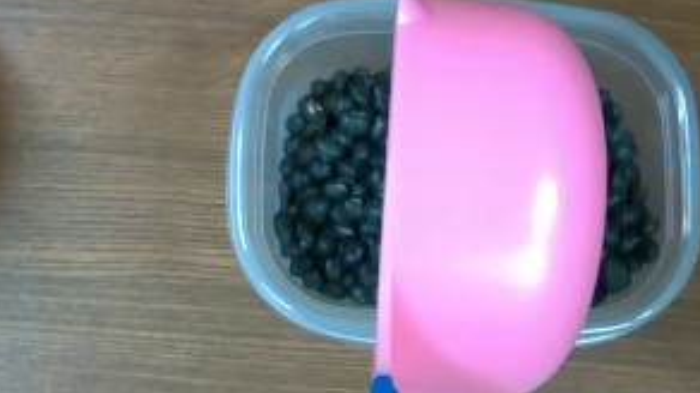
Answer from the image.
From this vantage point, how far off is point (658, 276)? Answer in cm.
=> Roughly 26.2 cm
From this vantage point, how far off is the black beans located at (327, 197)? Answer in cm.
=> Roughly 28.6 cm
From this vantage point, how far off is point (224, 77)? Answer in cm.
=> Roughly 33.9 cm
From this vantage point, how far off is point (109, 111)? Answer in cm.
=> Roughly 33.6 cm
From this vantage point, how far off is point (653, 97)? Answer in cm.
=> Roughly 27.4 cm
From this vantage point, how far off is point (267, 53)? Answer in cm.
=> Roughly 26.6 cm
